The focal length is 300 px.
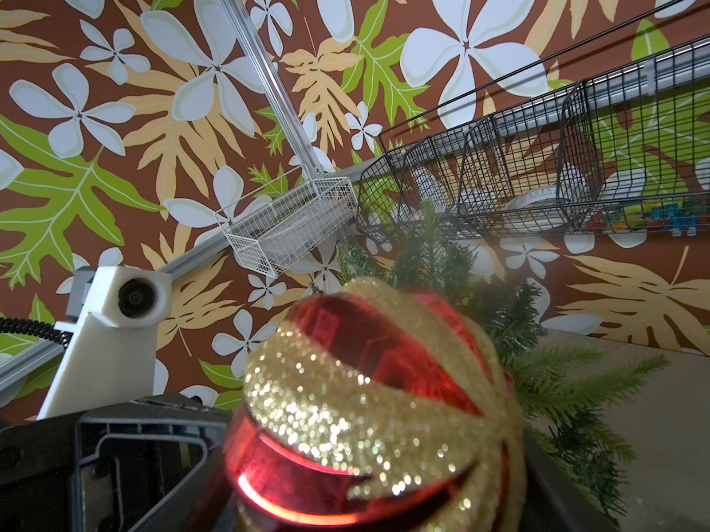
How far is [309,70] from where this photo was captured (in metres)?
0.646

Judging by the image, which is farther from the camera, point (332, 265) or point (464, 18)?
point (332, 265)

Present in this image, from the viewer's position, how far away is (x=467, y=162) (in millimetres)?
501

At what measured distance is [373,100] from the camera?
22.53 inches

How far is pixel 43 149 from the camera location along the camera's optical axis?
0.515m

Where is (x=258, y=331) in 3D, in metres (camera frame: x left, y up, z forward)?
(0.233, -0.149, 0.743)

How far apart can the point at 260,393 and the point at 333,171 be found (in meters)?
0.749

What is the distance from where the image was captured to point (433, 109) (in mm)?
458

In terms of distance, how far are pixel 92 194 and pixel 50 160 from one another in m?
0.068

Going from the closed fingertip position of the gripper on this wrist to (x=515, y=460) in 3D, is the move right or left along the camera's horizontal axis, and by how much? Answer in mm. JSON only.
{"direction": "right", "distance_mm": 30}

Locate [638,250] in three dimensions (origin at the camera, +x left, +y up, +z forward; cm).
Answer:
(-41.2, 2.1, 40.8)

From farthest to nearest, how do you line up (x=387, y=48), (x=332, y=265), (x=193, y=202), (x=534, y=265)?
(x=332, y=265)
(x=193, y=202)
(x=534, y=265)
(x=387, y=48)

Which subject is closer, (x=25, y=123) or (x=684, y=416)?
(x=684, y=416)

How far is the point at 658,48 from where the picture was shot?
0.294 meters

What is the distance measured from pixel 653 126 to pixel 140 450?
534 mm

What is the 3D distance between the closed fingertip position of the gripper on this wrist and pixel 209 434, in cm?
7.7

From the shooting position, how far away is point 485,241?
0.580 m

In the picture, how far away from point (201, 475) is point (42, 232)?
2.136ft

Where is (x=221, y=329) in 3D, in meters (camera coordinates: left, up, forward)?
(0.296, -0.133, 0.691)

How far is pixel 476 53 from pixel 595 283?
0.390 metres

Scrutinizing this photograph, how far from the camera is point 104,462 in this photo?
139mm

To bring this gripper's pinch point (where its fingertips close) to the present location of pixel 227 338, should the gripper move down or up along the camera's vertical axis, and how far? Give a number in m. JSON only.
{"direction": "down", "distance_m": 0.103}

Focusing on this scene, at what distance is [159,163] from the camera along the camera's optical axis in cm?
61.2

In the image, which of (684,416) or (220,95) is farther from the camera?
(220,95)

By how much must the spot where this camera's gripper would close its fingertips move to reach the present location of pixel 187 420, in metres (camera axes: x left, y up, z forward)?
(0.078, -0.012, 0.039)

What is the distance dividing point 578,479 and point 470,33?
48.4cm

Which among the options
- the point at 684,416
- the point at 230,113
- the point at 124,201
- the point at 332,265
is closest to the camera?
the point at 684,416
